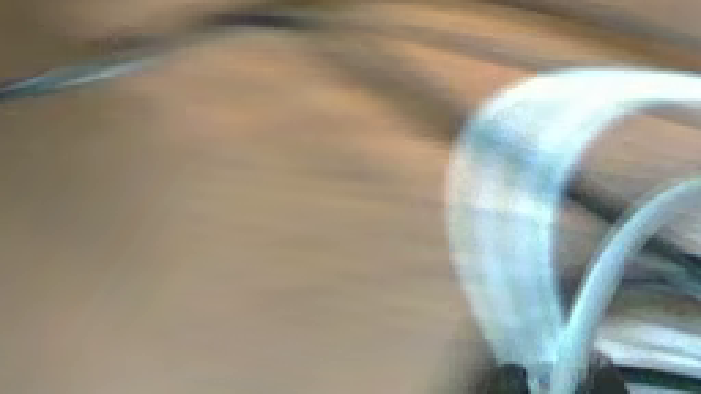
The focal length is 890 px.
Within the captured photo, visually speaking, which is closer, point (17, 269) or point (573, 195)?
point (573, 195)

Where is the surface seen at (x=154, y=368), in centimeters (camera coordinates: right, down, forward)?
(-5.2, 4.7, 26.7)

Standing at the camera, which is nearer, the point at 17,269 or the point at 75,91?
the point at 75,91

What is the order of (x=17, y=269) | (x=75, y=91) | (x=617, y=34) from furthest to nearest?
(x=17, y=269) > (x=75, y=91) > (x=617, y=34)

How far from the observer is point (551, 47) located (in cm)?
16.7

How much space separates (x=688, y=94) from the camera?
0.149 meters

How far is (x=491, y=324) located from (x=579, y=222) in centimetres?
3.1

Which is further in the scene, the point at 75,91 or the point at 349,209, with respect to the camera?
the point at 75,91

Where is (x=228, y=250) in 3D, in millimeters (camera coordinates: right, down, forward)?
(-30, 13, 239)

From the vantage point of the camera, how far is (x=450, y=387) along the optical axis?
19.6cm

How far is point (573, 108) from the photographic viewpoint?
16.5 cm

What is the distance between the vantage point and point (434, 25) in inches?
7.28

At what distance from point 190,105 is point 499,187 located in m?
0.097

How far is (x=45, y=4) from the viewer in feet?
0.917

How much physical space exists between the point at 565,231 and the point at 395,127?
0.152 ft

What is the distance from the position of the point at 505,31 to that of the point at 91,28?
138mm

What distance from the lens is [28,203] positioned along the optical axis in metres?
0.300

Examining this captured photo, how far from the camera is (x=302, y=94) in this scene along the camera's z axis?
8.40 inches

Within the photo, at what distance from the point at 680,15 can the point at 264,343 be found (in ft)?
0.445

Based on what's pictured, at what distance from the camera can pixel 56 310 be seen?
298mm

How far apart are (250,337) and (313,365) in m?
0.022

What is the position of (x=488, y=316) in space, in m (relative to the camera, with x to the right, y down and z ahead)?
(0.029, 0.025, 0.186)

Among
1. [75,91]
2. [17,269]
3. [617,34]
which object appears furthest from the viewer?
[17,269]
